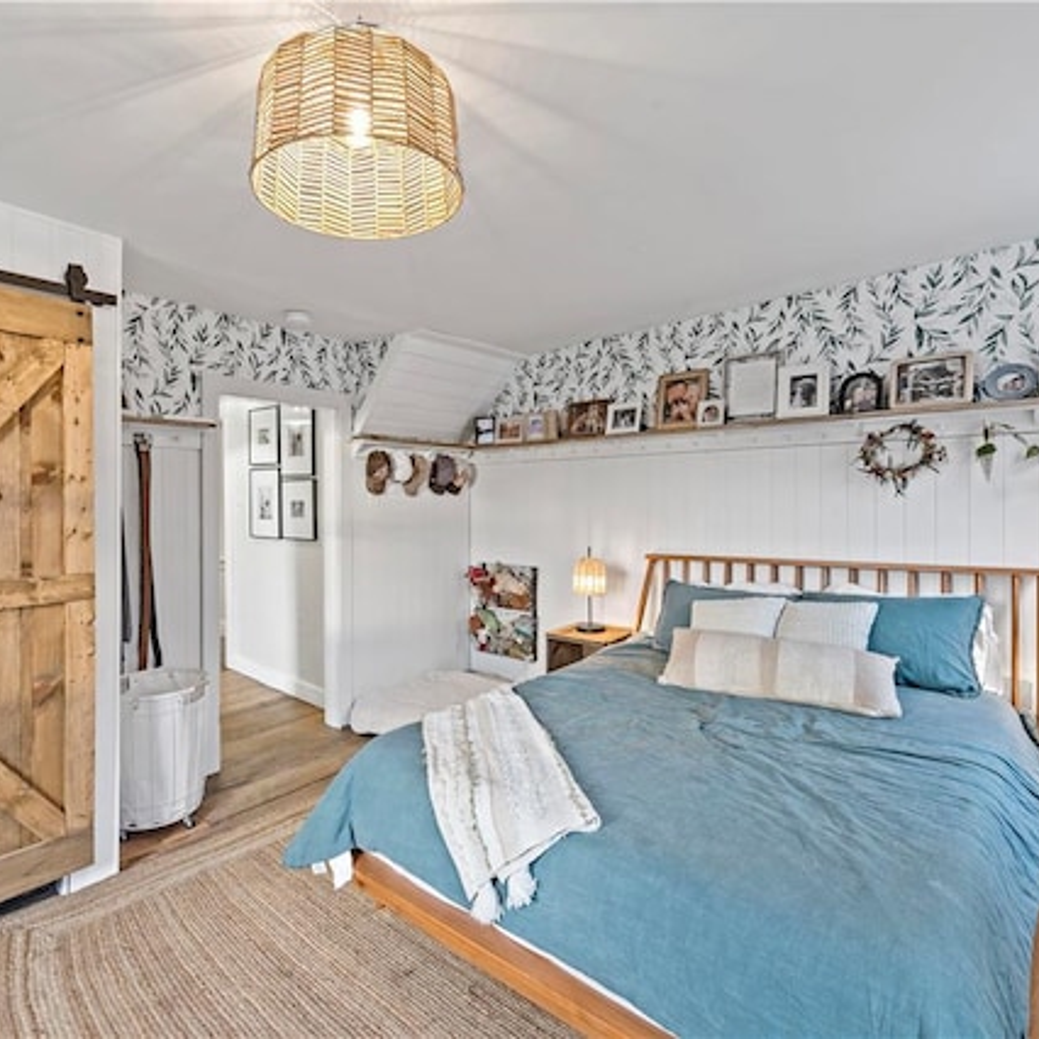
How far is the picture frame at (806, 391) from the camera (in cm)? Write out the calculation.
Edge pixels: (803, 364), (803, 418)
Physical size ≈ 27.9 cm
Apparent size = 418 − 364 = 54 px
Focal length ≈ 650 px
Depth = focal length × physical size / apparent size = 650 × 27.9 / 54 = 335.8 cm
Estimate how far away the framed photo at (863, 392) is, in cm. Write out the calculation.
Edge pixels: (836, 392), (884, 392)
Physical size ≈ 23.1 cm
Apparent size = 884 − 836 = 48 px
Depth = focal length × physical size / apparent size = 650 × 23.1 / 48 = 312.8 cm
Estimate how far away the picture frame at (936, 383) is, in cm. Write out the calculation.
Edge pixels: (890, 383), (973, 377)
Physical size ≈ 37.6 cm
Apparent size = √((973 − 890)² + (383 − 377)²) = 83 px
Depth = focal length × physical size / apparent size = 650 × 37.6 / 83 = 294.5 cm
